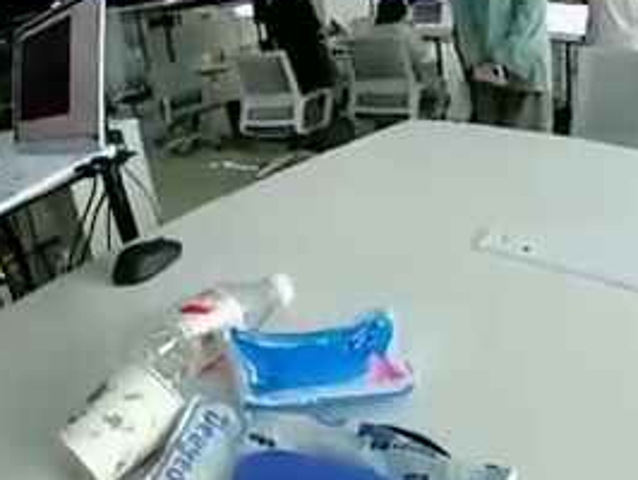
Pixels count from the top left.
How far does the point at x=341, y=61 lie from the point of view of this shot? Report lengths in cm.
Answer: 332.9 centimetres
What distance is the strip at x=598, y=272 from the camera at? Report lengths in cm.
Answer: 49.3 centimetres
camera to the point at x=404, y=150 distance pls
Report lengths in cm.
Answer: 100.1 centimetres
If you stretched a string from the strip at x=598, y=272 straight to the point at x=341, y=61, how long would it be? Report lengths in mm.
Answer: 3107 millimetres
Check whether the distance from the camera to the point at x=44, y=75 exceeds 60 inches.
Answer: no
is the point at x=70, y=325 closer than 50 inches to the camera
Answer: yes
